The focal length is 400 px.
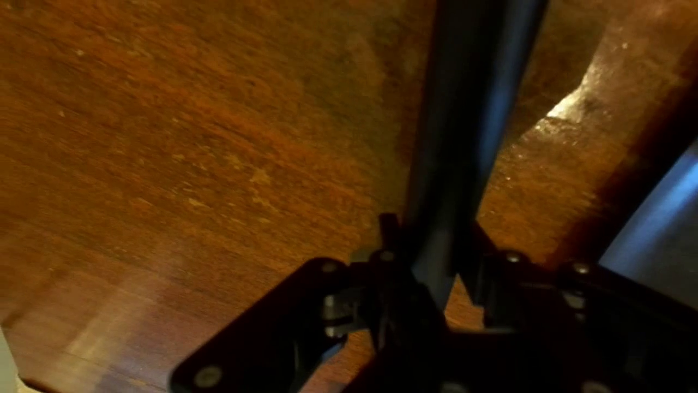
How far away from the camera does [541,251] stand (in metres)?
0.206

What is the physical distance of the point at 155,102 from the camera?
19.6 cm

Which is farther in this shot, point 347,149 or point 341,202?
point 341,202

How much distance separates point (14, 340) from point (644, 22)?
1.861ft

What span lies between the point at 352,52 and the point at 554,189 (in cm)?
10.9

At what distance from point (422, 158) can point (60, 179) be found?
233mm

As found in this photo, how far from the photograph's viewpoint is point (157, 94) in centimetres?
19.3

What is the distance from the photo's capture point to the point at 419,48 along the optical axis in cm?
15.6

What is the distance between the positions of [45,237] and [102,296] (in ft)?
0.215

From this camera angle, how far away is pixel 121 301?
321 mm

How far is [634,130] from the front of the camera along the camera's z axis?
0.159 meters

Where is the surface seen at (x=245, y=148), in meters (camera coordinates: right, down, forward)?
(-0.054, -0.025, 0.203)

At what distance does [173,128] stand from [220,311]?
156 millimetres

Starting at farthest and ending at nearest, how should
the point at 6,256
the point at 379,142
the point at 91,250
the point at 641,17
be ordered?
1. the point at 6,256
2. the point at 91,250
3. the point at 379,142
4. the point at 641,17

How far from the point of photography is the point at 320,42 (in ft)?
0.531

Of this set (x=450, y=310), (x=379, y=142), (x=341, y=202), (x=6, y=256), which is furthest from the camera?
(x=6, y=256)

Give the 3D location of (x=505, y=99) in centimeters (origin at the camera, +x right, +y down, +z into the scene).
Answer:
(4.0, -2.6, 10.5)

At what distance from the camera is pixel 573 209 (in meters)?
0.187

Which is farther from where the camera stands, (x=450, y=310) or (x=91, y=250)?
(x=91, y=250)

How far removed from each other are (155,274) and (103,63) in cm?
15.6

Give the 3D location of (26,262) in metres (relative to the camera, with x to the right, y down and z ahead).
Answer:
(-0.254, 0.050, 0.313)

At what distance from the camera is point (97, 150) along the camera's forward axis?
223 mm

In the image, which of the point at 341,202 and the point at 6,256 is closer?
the point at 341,202
